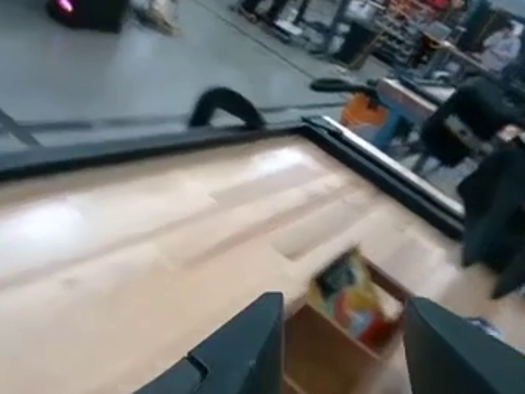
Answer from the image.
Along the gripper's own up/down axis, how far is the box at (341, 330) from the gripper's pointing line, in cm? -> 13.1 centimeters down.
